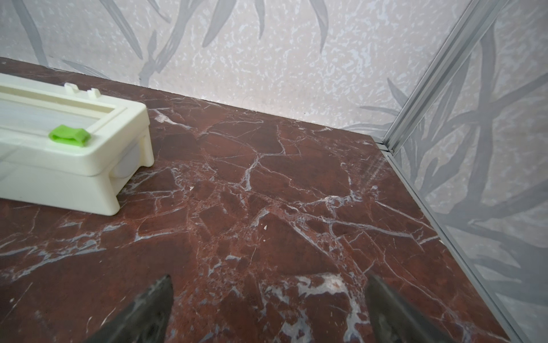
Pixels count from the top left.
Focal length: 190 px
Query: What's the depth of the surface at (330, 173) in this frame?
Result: Around 323 mm.
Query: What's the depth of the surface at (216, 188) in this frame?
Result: Around 250 mm.
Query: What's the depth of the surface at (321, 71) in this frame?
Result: Around 418 mm.
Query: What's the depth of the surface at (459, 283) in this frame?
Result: Around 223 mm.
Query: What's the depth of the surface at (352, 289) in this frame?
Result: Around 193 mm.
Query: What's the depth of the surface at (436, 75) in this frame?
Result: Around 394 mm.
